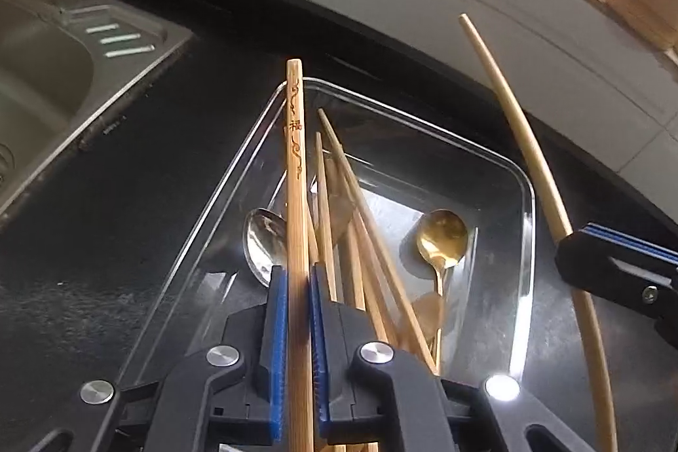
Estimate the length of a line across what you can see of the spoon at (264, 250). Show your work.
Physical size ≈ 4.8 cm
Edge pixels: (264, 209), (265, 286)
Size in pixels = √((265 − 264)² + (286 − 209)²) = 77 px
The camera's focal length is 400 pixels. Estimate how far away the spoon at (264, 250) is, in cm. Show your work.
Distance from the camera = focal length × physical size ÷ size in pixels = 400 × 4.8 ÷ 77 = 24.9 cm
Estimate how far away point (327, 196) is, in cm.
26.0
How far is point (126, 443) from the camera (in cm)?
6.1
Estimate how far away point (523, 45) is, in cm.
28.4
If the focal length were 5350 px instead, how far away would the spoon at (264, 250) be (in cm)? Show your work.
Distance from the camera = focal length × physical size ÷ size in pixels = 5350 × 4.8 ÷ 77 = 333.5 cm
